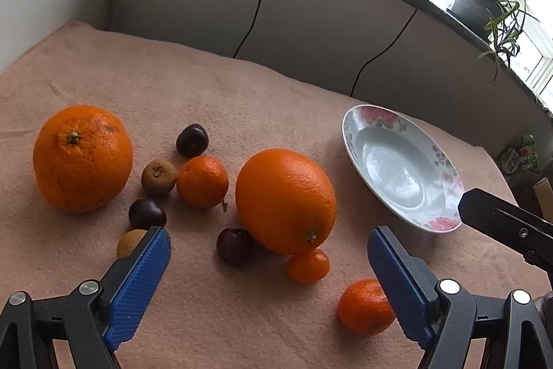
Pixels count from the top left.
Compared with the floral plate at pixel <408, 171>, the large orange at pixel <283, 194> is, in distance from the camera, closer.
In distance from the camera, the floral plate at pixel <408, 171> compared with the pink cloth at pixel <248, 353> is farther.
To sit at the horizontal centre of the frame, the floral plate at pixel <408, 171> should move left.
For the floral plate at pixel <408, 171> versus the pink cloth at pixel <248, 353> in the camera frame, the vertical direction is up.
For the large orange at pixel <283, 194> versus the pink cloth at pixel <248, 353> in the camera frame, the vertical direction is up.
